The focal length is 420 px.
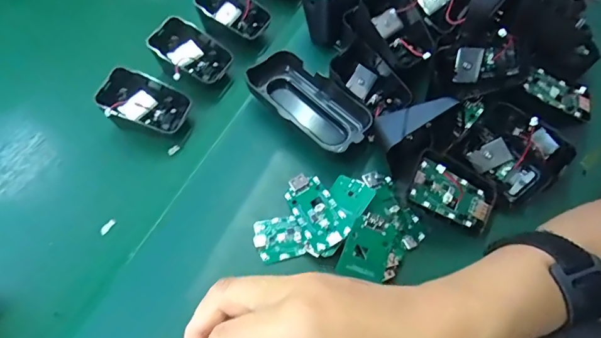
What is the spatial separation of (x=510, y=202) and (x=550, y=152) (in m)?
0.047

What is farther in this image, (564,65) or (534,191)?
(564,65)

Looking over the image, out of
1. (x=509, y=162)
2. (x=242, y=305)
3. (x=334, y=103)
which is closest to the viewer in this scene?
(x=242, y=305)

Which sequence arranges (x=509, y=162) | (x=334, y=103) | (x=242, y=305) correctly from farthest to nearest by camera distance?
(x=334, y=103) → (x=509, y=162) → (x=242, y=305)

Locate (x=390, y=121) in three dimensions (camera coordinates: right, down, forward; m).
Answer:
(0.068, -0.036, 0.317)

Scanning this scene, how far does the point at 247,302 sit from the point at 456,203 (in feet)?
0.563

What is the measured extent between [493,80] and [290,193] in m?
0.186

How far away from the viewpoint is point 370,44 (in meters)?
0.349

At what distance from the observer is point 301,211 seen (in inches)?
12.17

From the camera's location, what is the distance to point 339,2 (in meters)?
0.402

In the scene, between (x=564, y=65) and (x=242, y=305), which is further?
(x=564, y=65)

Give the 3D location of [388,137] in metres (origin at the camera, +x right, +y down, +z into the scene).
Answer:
(0.064, -0.023, 0.308)

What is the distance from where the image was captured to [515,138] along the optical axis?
318 mm

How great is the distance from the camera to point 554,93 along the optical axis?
34.5 centimetres

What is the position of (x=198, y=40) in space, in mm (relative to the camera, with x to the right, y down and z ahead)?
(-95, -119, 389)

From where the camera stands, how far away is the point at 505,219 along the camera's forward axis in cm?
31.7

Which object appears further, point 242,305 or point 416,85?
point 416,85

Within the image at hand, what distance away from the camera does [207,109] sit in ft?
1.240

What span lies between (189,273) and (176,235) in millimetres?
34

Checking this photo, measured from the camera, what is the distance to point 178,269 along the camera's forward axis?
1.179ft

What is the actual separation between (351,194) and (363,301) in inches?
4.63

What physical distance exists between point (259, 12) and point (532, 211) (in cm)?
30.0

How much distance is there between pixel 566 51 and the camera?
352 mm
